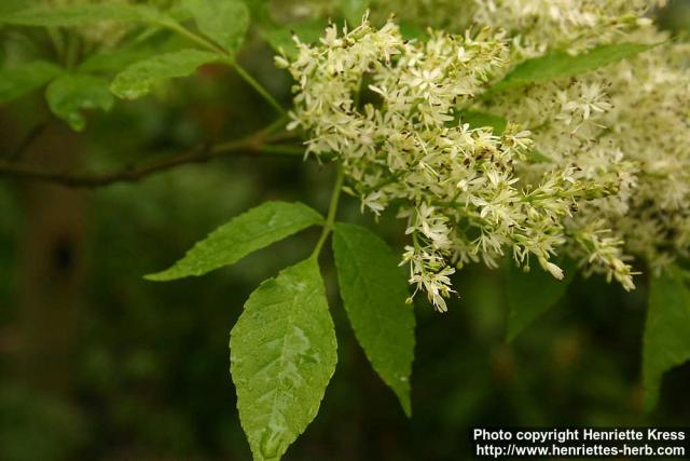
How long would the green leaflet at (376, 306) be if I held it up to a ruler? (Unit: inches) Number only.
2.7
Estimate how far from the lens the white flower cluster at (436, 150) is. (Unit: inches) Number only.
13.1
